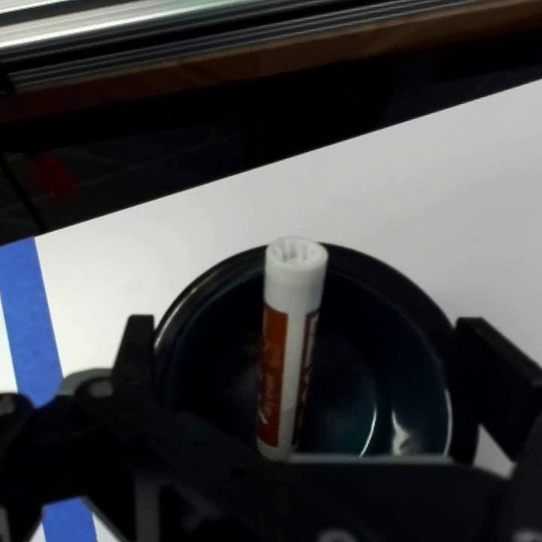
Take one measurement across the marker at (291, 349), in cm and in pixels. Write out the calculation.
Real size ≈ 1.7 cm
Opposite edges: (261, 346), (312, 352)
Size in pixels = √((312 - 261)² + (352 - 346)²) = 51 px
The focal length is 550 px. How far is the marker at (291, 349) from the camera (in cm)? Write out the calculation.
Depth = focal length × real size / size in pixels = 550 × 1.7 / 51 = 18.3 cm
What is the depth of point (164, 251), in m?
0.28
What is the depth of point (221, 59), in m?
0.33
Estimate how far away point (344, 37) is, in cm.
32.7
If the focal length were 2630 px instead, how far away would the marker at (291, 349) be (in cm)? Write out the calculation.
Depth = focal length × real size / size in pixels = 2630 × 1.7 / 51 = 87.7 cm
